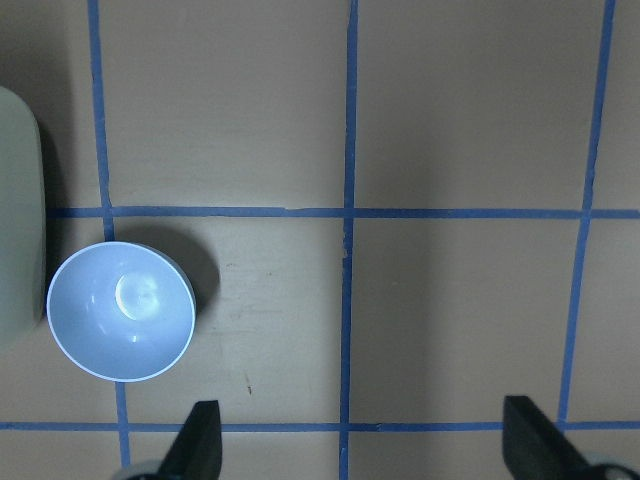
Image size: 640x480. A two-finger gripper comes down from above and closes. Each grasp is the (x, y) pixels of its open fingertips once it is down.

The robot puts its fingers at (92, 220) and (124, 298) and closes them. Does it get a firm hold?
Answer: Yes

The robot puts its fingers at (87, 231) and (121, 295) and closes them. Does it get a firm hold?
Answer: Yes

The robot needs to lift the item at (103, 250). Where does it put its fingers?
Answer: [[112, 384], [153, 324]]

